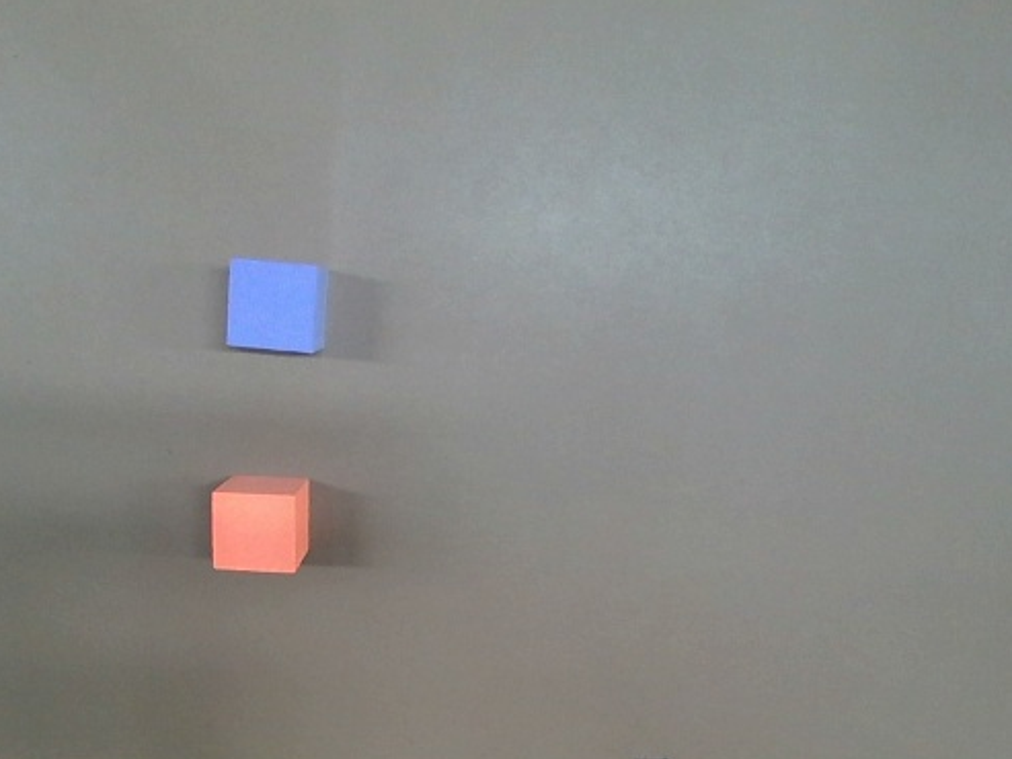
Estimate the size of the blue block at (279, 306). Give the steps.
True span ≈ 6.6 cm
Edge pixels: (228, 302), (325, 310)
Apparent span = √((325 − 228)² + (310 − 302)²) = 97 px
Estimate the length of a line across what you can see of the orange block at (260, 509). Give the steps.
True span ≈ 7.3 cm
Edge pixels: (260, 476), (260, 571)
Apparent span = 571 − 476 = 95 px
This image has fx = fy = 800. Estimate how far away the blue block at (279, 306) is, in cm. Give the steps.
Distance from the camera = focal length × true span / apparent span = 800 × 6.6 / 97 = 54.4 cm
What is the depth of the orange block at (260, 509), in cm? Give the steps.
Distance from the camera = focal length × true span / apparent span = 800 × 7.3 / 95 = 61.5 cm
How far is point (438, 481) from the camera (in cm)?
64.2
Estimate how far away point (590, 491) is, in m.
0.644
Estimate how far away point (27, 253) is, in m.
0.597
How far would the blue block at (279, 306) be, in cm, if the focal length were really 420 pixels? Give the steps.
Distance from the camera = focal length × true span / apparent span = 420 × 6.6 / 97 = 28.6 cm
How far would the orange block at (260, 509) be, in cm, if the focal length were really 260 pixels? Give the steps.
Distance from the camera = focal length × true span / apparent span = 260 × 7.3 / 95 = 20.0 cm
